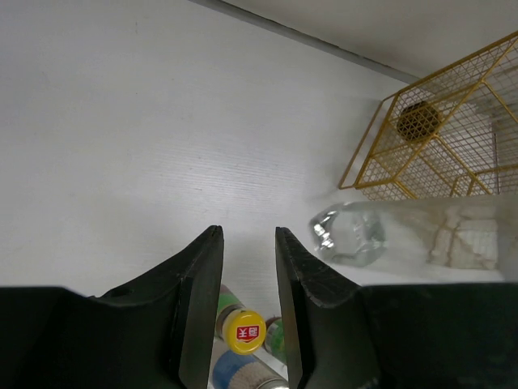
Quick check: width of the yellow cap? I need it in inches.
1.3 inches
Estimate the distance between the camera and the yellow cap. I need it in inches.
9.4 inches
